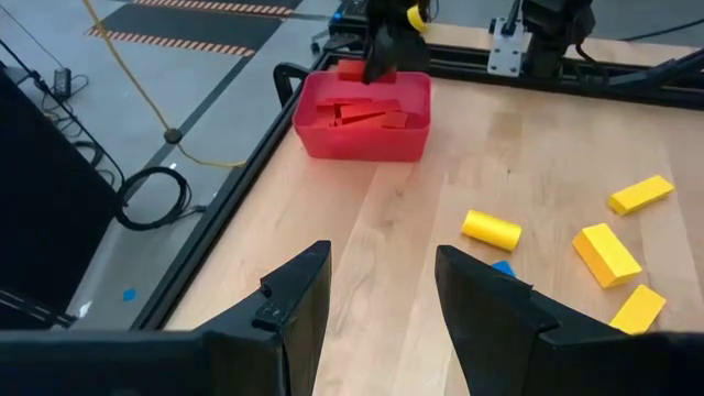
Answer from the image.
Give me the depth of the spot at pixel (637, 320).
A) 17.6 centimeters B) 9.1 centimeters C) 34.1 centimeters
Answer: C
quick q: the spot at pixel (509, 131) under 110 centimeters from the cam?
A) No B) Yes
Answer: B
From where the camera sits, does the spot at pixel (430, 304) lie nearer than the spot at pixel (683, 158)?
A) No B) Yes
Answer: B
